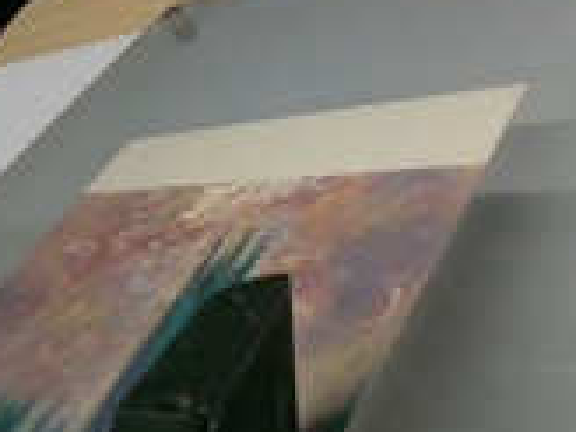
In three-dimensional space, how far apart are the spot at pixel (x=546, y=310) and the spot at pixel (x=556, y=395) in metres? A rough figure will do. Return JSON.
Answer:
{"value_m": 0.02}
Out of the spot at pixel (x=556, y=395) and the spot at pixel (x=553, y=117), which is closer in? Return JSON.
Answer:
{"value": "spot at pixel (x=556, y=395)"}
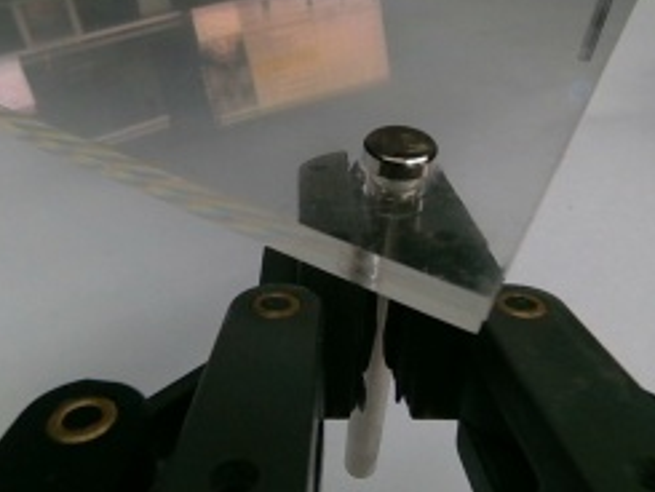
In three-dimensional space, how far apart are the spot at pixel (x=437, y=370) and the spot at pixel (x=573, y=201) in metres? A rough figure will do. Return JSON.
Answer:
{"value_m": 0.17}
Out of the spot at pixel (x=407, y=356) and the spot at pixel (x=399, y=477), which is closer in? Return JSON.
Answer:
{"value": "spot at pixel (x=407, y=356)"}
